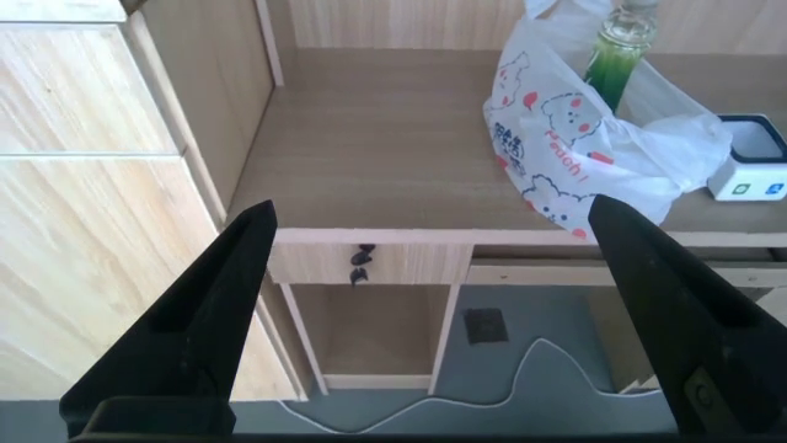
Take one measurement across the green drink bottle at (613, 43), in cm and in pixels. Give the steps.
Real span ≈ 5.7 cm
Endpoints: (599, 36), (640, 58)
Span in the image = sqrt((640 - 599)^2 + (58 - 36)^2) = 47 px
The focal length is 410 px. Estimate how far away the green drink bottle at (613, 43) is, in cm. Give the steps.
Depth = focal length * real span / span in the image = 410 * 5.7 / 47 = 49.7 cm
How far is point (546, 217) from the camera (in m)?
0.501
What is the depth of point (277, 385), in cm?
96.5
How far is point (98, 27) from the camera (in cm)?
32.7
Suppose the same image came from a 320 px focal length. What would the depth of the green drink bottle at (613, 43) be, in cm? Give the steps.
Depth = focal length * real span / span in the image = 320 * 5.7 / 47 = 38.8 cm
